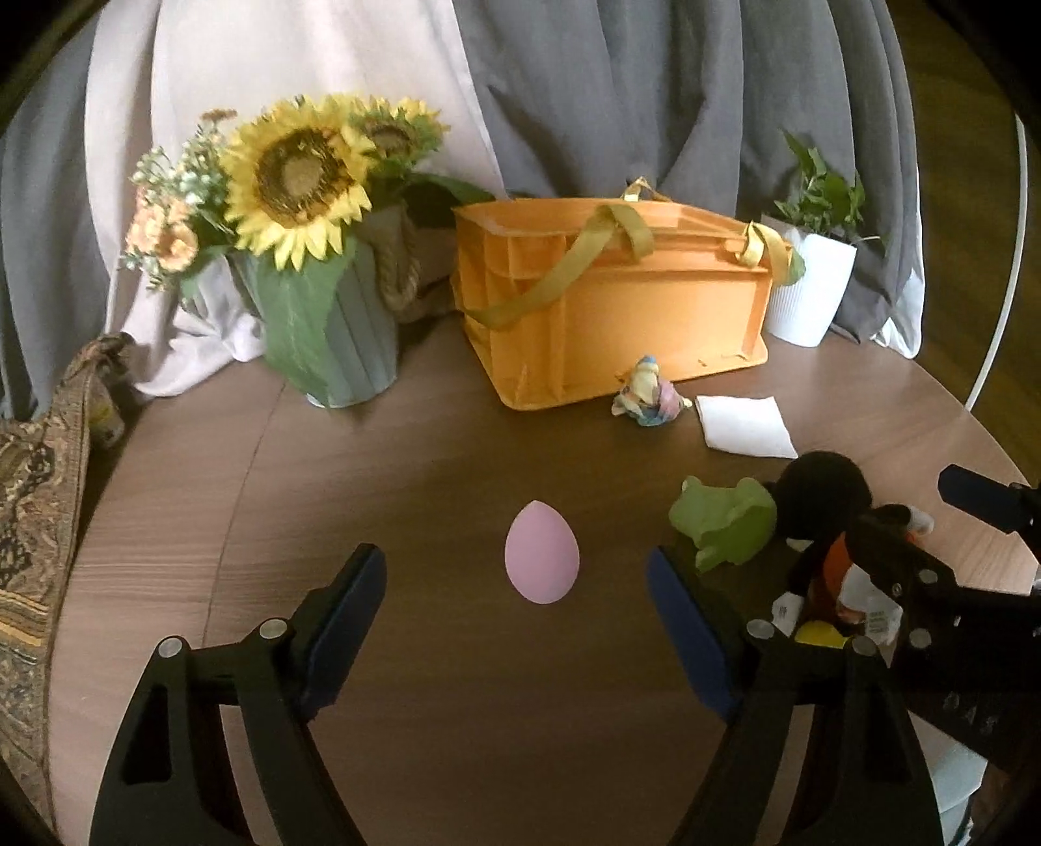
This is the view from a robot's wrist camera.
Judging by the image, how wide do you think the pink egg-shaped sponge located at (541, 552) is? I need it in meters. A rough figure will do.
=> roughly 0.04 m
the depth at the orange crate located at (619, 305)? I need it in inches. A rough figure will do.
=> roughly 11 in
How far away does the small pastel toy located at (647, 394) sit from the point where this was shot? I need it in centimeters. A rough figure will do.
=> roughly 28 cm
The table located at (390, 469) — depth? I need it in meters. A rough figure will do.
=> roughly 0.27 m
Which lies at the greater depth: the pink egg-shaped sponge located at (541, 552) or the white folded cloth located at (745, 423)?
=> the white folded cloth
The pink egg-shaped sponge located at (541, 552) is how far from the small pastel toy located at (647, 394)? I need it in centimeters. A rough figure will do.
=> roughly 15 cm
